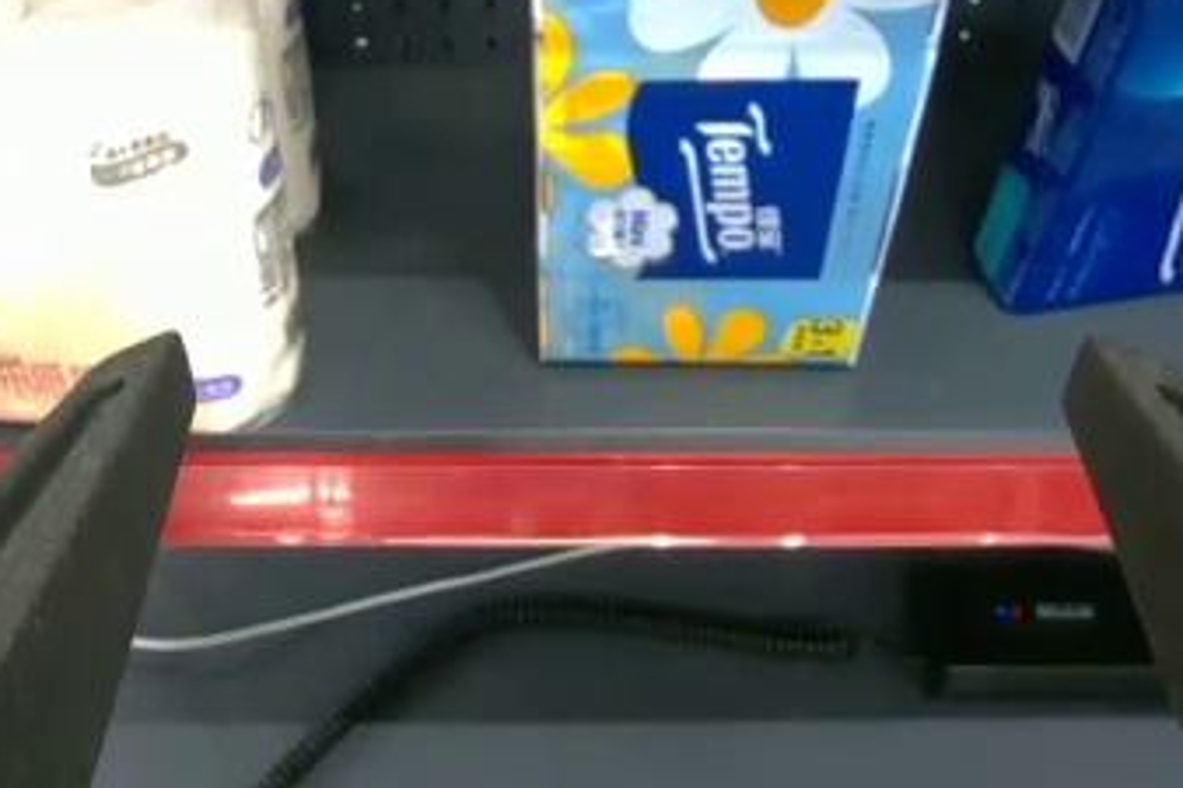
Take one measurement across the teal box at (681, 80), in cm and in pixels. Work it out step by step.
True span ≈ 13.1 cm
Edge pixels: (536, 83), (928, 76)
Span in the image = √((928 - 536)² + (83 - 76)²) = 392 px
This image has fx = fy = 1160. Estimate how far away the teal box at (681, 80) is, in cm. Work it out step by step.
Distance = focal length · true span / span in the image = 1160 · 13.1 / 392 = 38.8 cm
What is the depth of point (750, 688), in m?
0.819
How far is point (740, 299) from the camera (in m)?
0.456
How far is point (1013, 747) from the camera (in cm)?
78.9
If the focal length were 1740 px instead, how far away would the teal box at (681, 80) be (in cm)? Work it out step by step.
Distance = focal length · true span / span in the image = 1740 · 13.1 / 392 = 58.1 cm
